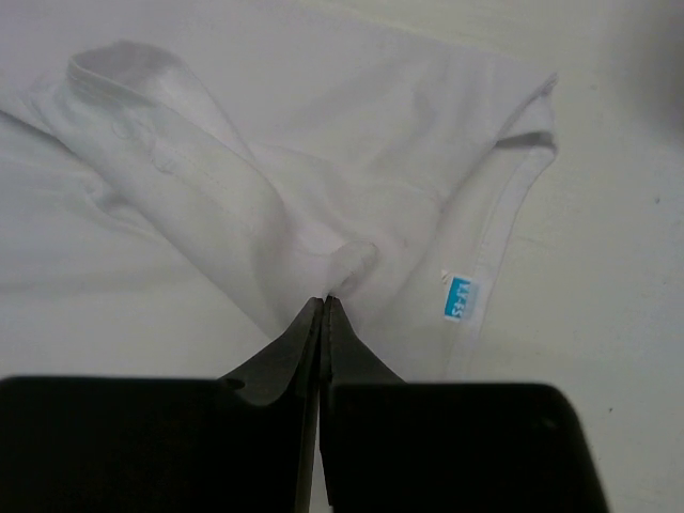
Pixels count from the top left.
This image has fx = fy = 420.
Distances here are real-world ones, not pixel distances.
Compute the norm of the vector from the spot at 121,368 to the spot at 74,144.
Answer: 4.5 inches
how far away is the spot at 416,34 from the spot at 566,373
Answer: 7.6 inches
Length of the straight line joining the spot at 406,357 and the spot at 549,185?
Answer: 4.6 inches
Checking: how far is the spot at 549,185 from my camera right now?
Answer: 8.5 inches
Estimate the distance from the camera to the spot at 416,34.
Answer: 8.3 inches
